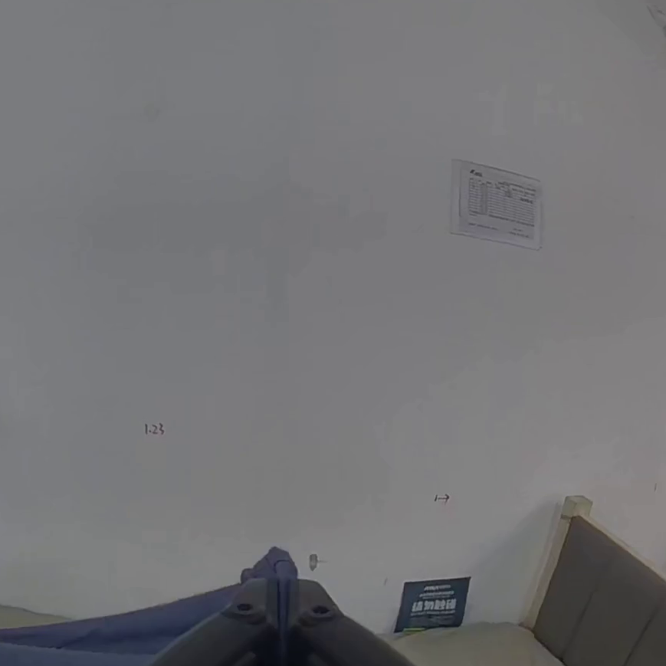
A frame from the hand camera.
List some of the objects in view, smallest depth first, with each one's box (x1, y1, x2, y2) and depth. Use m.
white paper notice: [452, 160, 543, 249]; 0.780 m
dark blue sign: [395, 577, 471, 633]; 0.938 m

